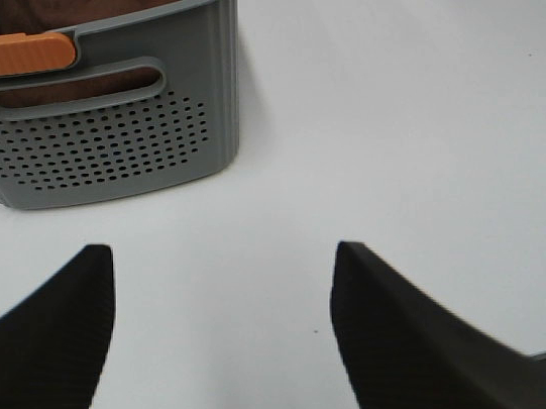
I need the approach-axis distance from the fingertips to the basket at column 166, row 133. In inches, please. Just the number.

10.9

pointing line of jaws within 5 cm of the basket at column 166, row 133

No.

